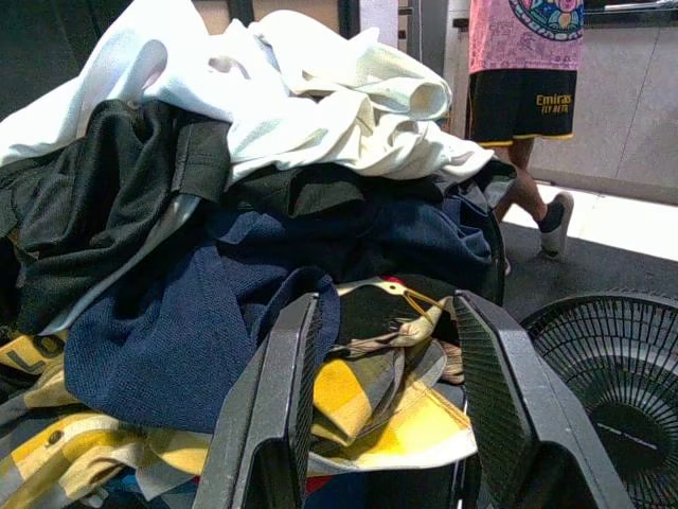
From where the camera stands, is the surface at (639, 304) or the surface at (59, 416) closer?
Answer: the surface at (59, 416)
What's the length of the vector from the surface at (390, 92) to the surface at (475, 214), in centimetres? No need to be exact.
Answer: roughly 14 cm
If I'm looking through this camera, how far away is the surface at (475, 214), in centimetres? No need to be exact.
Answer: About 33 cm.
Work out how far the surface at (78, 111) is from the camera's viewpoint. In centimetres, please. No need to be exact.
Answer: Roughly 27 cm.
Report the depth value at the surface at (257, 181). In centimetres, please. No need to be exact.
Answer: I'd estimate 22 cm.
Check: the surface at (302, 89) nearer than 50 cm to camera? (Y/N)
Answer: Y
